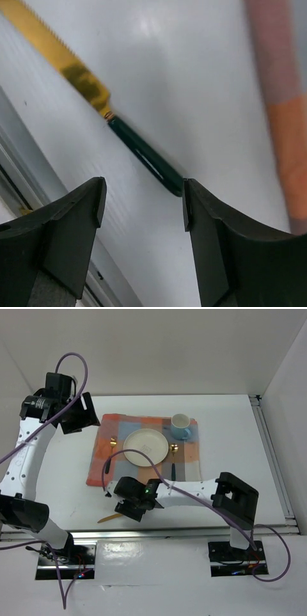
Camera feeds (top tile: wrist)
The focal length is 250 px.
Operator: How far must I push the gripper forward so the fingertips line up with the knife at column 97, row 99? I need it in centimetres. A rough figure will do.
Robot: ~6 cm
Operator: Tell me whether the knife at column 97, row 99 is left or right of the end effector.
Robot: Left
